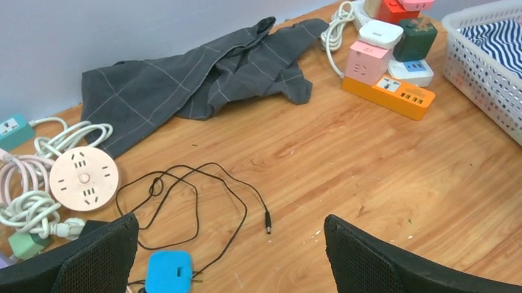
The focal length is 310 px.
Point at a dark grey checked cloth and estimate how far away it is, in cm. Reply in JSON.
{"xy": [247, 64], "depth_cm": 60.7}
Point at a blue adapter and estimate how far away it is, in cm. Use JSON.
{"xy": [170, 270], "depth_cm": 40.7}
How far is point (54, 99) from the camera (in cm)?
63.7
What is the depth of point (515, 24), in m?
0.573
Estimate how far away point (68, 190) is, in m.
0.467
